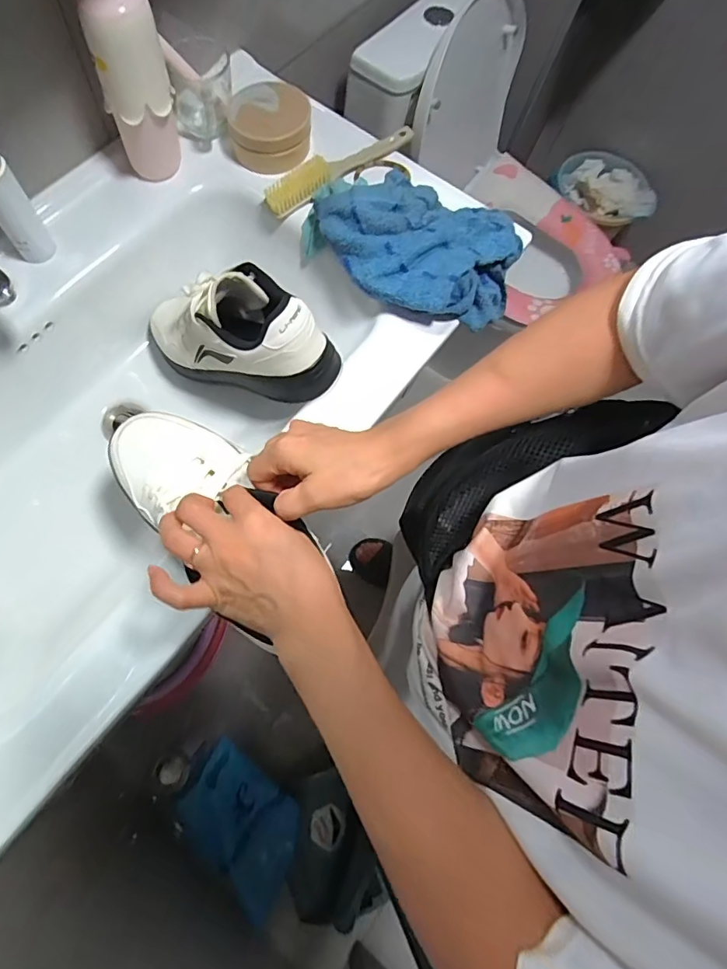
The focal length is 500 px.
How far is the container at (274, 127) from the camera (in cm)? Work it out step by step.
Edge pixels: (268, 81), (268, 175)
Physical size across the line of sight ≈ 12.3 cm
Size in the image = 175 - 81 = 94 px
Depth = focal length · physical size / size in the image = 500 · 12.3 / 94 = 65.4 cm
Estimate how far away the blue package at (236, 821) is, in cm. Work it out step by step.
Edge pixels: (183, 791), (284, 884)
Physical size across the line of sight ≈ 27.7 cm
Size in the image = √((284 - 183)² + (884 - 791)²) = 137 px
Depth = focal length · physical size / size in the image = 500 · 27.7 / 137 = 101.1 cm
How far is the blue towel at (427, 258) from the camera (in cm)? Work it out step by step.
Edge pixels: (310, 212), (506, 294)
Physical size across the line of sight ≈ 25.2 cm
Size in the image = √((506 - 310)² + (294 - 212)²) = 212 px
Depth = focal length · physical size / size in the image = 500 · 25.2 / 212 = 59.4 cm
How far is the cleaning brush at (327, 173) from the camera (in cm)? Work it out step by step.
Edge pixels: (268, 208), (408, 126)
Physical size across the line of sight ≈ 21.2 cm
Size in the image = √((408 - 268)² + (208 - 126)²) = 162 px
Depth = focal length · physical size / size in the image = 500 · 21.2 / 162 = 65.4 cm
